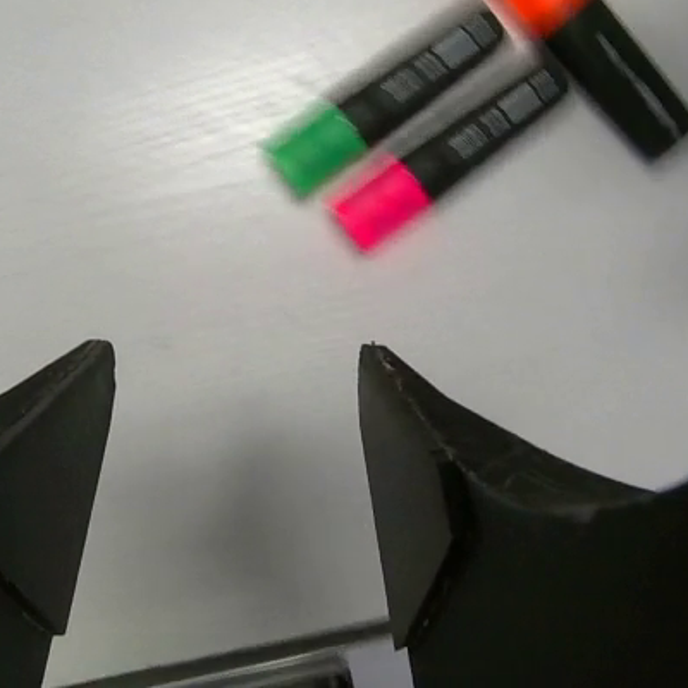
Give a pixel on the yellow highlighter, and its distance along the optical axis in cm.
no yellow highlighter in this image
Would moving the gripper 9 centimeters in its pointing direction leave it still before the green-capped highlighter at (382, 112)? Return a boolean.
true
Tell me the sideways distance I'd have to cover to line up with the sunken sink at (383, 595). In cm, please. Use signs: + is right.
no sunken sink in this image
